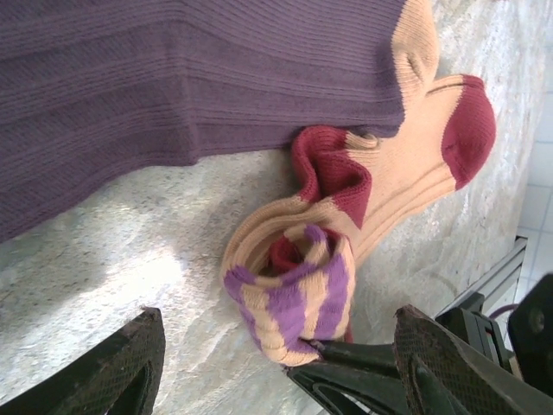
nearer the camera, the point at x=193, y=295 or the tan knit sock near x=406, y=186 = point at x=193, y=295
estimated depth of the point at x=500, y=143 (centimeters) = 35
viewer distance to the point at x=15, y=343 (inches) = 4
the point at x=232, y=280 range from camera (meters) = 0.12
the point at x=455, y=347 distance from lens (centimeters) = 7
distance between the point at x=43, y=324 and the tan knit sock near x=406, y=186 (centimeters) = 19
